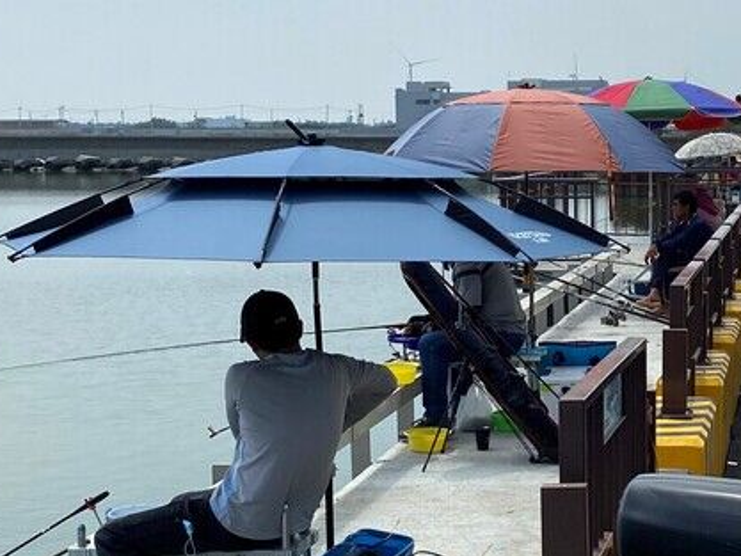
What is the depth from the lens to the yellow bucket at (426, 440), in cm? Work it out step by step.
Edge pixels: (405, 435), (449, 435)
Real size across the view ~ 29.3 cm
Size in pixels = 449 - 405 = 44 px
Focal length ~ 1740 px
Distance = focal length * real size / size in pixels = 1740 * 29.3 / 44 = 1158.7 cm
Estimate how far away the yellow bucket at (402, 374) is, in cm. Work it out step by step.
Edge pixels: (383, 365), (419, 365)
Real size across the view ~ 25.7 cm
Size in pixels = 419 - 383 = 36 px
Distance = focal length * real size / size in pixels = 1740 * 25.7 / 36 = 1242.2 cm
